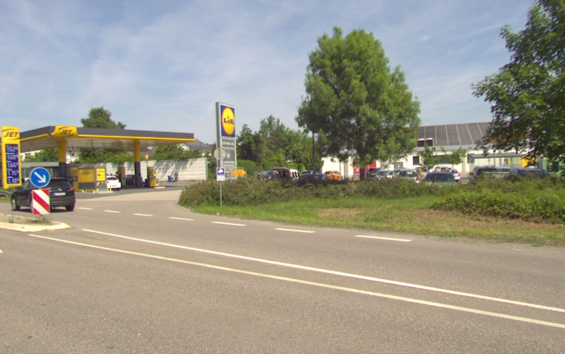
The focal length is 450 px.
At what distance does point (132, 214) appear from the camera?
20794 millimetres

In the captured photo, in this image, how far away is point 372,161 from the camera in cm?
2040

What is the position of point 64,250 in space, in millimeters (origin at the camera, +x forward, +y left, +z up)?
(9759, 4755, -1544)

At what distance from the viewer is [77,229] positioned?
14.1 metres

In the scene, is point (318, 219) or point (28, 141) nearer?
point (318, 219)

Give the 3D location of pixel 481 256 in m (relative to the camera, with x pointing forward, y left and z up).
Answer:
(8.16, -3.55, -1.39)

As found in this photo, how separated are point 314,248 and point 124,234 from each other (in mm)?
6056

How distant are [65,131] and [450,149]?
5030 cm

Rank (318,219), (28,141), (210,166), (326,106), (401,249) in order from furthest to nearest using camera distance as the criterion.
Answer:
(210,166)
(28,141)
(326,106)
(318,219)
(401,249)

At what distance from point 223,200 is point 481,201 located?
38.8ft

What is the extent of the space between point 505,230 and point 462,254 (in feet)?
12.7

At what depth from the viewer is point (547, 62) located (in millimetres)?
18156

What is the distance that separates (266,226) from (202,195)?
9712 millimetres

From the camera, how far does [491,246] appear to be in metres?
9.52

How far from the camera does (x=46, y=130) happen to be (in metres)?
39.7

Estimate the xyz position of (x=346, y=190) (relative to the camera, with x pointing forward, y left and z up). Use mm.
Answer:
(20355, -2861, -571)

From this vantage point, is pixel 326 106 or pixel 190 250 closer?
pixel 190 250

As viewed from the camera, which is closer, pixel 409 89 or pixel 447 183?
pixel 447 183

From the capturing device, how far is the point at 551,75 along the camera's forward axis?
722 inches

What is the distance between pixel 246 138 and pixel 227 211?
194ft

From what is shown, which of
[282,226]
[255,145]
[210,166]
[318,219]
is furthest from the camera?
[255,145]

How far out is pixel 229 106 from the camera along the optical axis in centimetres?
2944

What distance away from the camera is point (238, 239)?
11231 mm
